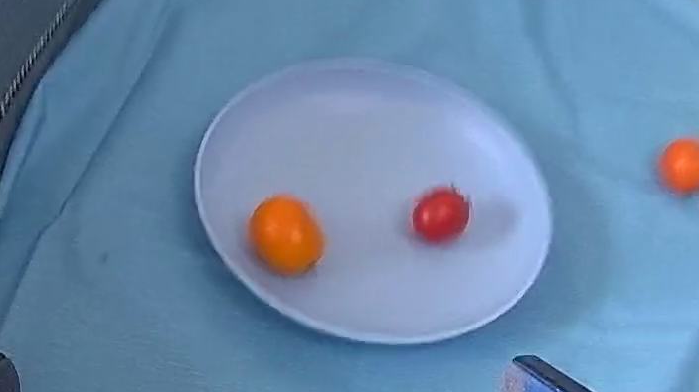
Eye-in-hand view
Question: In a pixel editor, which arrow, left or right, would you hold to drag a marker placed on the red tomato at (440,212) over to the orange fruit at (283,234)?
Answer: Left.

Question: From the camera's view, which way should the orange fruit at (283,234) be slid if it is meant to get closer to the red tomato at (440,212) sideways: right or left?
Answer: Right.

